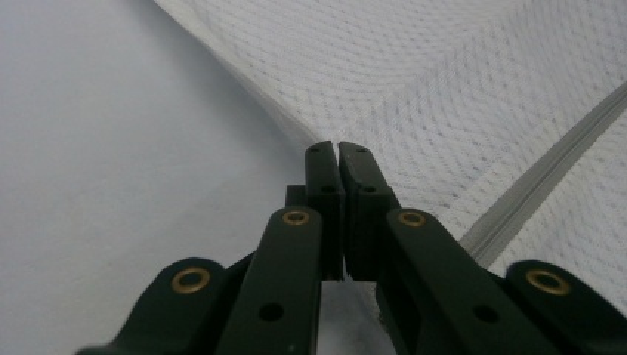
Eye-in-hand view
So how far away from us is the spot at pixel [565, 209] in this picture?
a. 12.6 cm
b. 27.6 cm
a
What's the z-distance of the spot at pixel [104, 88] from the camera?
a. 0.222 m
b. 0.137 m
b
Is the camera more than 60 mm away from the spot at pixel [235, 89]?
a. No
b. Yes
b
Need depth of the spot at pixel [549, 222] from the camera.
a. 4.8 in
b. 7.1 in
a
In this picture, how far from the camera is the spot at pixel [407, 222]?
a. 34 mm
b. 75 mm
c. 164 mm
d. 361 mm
b
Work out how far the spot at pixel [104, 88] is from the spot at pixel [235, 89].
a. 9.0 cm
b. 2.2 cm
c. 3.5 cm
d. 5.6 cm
d
